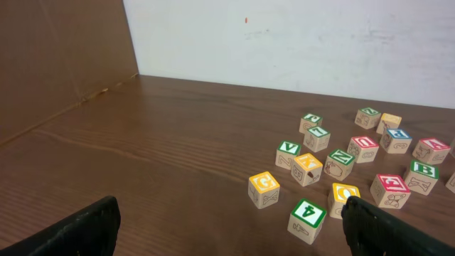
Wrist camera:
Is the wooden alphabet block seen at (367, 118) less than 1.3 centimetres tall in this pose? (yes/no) No
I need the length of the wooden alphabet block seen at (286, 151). Somewhere around 4.2 centimetres.
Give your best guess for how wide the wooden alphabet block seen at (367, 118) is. I'd put it at 4.2 centimetres.
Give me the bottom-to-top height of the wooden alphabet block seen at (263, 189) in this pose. It stands 3.1 centimetres high.
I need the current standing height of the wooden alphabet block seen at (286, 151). It stands 3.1 centimetres high.
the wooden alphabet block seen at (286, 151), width 2.8 centimetres
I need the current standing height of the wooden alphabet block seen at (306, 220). It stands 3.0 centimetres high.
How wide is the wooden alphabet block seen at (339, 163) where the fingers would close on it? Probably around 3.8 centimetres.
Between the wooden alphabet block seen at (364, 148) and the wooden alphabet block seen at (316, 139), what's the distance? Close to 7.0 centimetres.
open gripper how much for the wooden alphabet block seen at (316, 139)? Roughly 4.2 centimetres.
